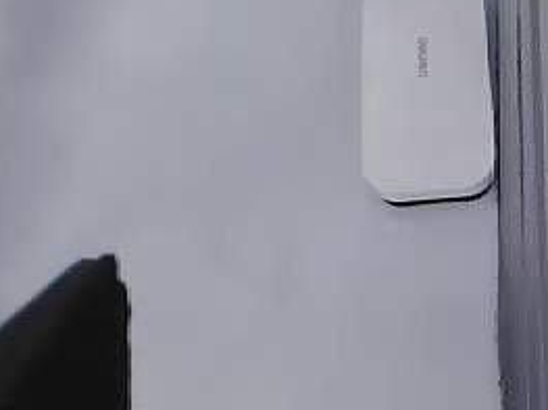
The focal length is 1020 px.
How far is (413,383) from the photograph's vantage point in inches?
17.56

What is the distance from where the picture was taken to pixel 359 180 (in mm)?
499

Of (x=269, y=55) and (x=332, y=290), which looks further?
(x=269, y=55)

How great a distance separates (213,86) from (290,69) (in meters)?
0.042

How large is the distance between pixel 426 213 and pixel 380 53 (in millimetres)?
81

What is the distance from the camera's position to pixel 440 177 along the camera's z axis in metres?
0.455

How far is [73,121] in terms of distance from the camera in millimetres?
561

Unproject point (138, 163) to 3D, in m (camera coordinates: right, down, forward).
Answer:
(-0.069, -0.022, 0.538)

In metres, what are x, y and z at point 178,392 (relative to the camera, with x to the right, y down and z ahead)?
(-0.042, 0.083, 0.479)

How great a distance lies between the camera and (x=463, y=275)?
0.461 m

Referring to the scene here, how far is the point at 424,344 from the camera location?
1.484 ft

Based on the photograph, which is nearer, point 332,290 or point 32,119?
point 332,290

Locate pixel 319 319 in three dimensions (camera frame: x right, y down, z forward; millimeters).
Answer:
(21, 52, 474)

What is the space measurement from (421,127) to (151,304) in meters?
0.154

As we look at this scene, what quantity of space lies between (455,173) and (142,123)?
18.0 centimetres

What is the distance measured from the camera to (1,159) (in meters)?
0.562

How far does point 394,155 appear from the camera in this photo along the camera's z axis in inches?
18.30

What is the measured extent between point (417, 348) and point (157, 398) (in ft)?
0.394

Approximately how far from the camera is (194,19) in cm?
57.3

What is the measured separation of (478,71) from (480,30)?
0.079ft
